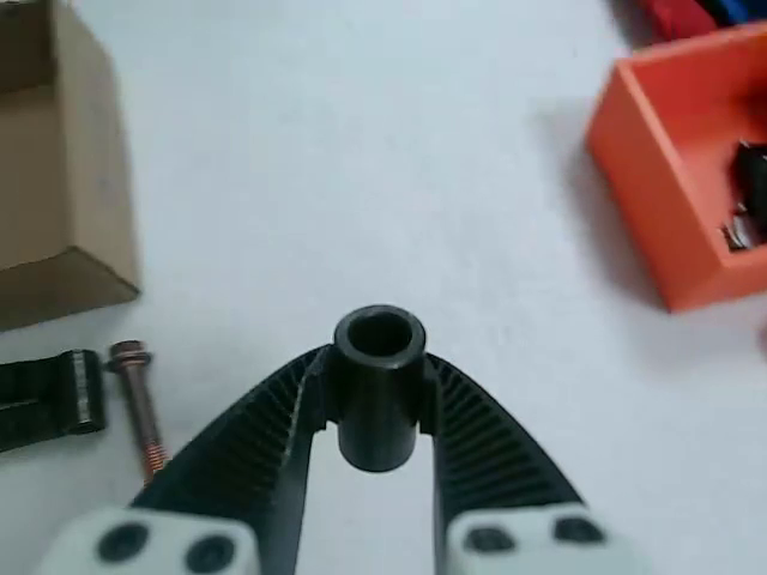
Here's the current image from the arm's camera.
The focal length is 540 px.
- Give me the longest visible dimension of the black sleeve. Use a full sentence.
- Judging from the image, the black sleeve is about 0.044 metres long.
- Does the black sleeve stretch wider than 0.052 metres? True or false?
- False.
